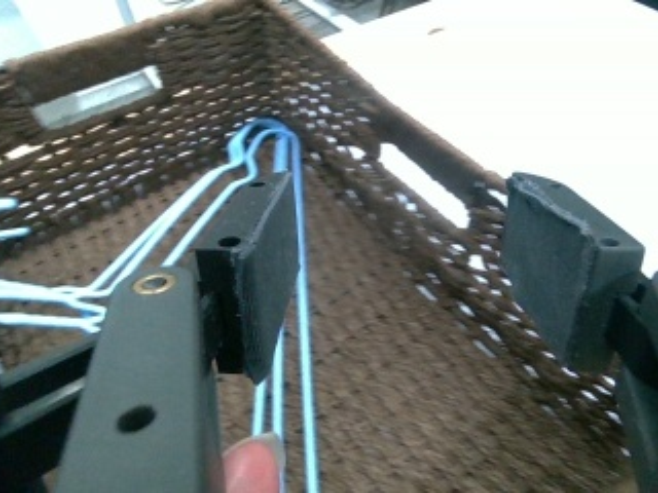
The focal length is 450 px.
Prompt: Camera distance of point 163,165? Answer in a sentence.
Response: Point 163,165 is at a depth of 37.7 cm.

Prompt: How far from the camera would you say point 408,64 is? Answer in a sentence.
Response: From the viewpoint of this photo, point 408,64 is 48.1 cm away.

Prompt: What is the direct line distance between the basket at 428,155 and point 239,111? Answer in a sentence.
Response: The 3D distance between the basket at 428,155 and point 239,111 comes to 20.3 cm.

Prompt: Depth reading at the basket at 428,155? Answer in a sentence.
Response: The camera sees the basket at 428,155 at a depth of 24.7 cm.

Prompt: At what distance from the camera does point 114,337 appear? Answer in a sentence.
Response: From where the picture was taken, point 114,337 is about 7.0 cm away.

